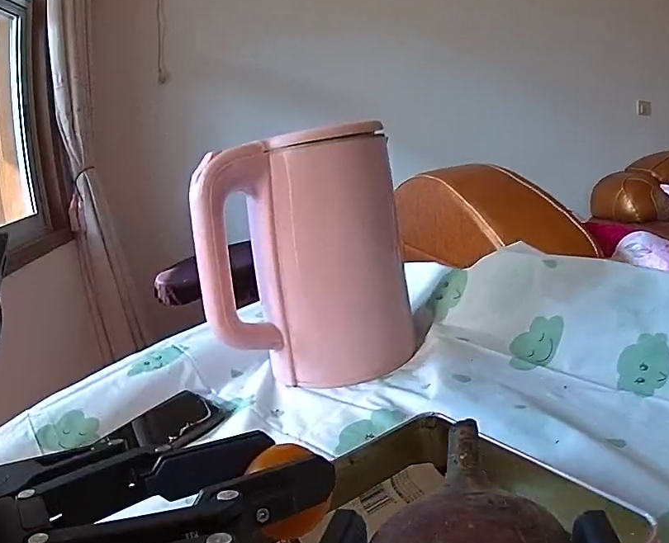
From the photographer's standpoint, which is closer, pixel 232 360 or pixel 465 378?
pixel 465 378

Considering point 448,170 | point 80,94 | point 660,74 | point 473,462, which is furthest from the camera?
point 660,74

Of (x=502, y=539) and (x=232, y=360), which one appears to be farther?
(x=232, y=360)

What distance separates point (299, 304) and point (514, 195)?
109.1cm

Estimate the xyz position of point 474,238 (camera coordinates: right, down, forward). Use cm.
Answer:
(36.5, -9.2, 131.1)

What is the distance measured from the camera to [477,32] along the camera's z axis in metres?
2.314

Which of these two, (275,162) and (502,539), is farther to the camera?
(275,162)

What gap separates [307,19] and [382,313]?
7.283ft

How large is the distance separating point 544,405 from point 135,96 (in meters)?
2.407

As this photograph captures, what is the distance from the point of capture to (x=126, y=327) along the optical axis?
2.029 metres

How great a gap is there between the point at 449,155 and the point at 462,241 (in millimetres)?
1204

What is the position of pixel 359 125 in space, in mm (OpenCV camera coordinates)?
(15, -118, 396)

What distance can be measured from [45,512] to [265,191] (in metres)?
0.297

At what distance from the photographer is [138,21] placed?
7.029ft

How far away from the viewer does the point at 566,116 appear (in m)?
2.432

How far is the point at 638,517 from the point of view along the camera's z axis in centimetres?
15.7

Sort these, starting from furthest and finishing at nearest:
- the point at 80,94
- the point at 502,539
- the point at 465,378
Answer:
1. the point at 80,94
2. the point at 465,378
3. the point at 502,539

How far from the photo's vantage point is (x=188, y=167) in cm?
232.3

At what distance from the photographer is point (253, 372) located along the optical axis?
48.6 cm

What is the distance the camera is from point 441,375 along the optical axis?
0.375 meters

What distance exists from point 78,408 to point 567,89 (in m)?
2.686

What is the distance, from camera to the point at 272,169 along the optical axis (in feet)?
1.299

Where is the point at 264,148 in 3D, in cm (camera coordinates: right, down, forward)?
(-5.8, -9.7, 39.2)
